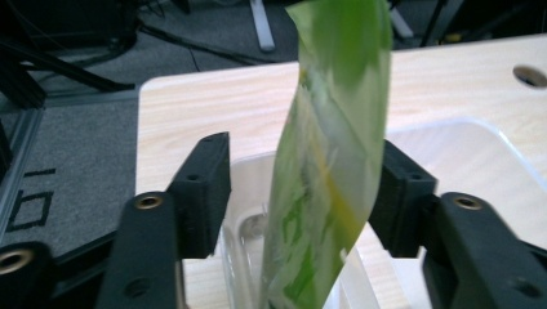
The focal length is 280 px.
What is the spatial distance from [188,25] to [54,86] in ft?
2.193

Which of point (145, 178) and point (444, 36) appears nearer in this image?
point (145, 178)

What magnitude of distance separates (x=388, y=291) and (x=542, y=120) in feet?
1.049

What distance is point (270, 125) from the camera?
33.6 cm

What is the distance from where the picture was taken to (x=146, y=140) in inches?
12.47

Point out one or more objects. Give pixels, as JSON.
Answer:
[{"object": "pouch", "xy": [329, 160]}]

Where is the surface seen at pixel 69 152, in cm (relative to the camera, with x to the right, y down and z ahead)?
(-74.6, -0.8, 101.3)

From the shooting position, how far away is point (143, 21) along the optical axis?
1417 millimetres

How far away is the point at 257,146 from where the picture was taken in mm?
320

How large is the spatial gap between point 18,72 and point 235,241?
1.229m

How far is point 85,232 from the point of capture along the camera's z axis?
2.845 ft

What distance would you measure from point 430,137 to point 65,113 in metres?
1.301

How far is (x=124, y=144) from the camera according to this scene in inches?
40.99

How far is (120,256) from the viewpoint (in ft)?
0.183

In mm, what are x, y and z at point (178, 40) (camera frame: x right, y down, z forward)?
(-458, -552, 1345)

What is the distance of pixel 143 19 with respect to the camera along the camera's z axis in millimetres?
1425

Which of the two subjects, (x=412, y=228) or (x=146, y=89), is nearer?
(x=412, y=228)

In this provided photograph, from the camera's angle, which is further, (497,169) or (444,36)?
(444,36)
